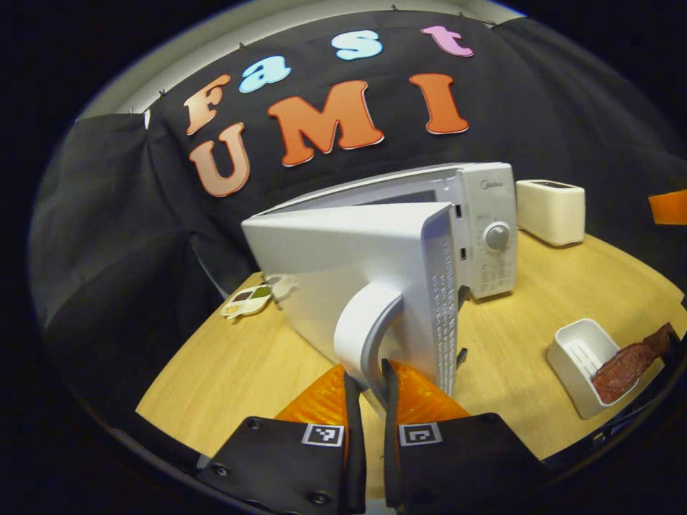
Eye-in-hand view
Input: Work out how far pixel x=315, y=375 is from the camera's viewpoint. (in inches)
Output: 11.9
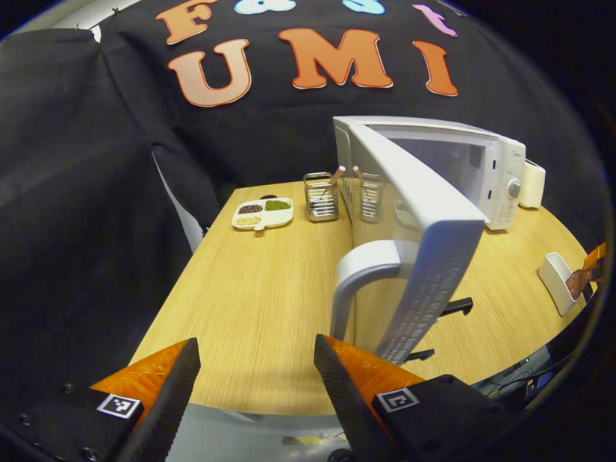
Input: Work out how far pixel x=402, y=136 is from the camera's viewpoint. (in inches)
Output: 15.7
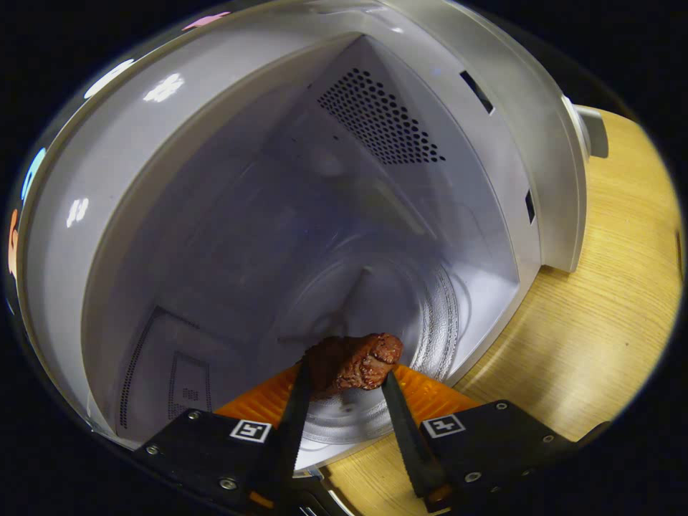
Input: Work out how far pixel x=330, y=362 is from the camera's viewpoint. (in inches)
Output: 4.9
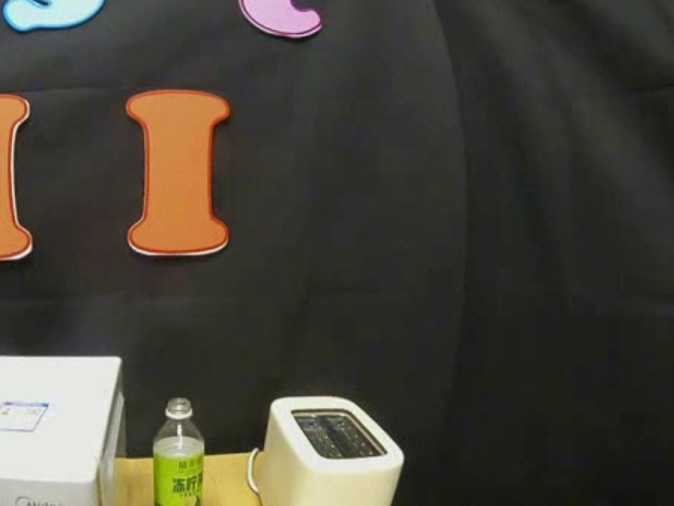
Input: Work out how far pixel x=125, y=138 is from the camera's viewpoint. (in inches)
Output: 26.8
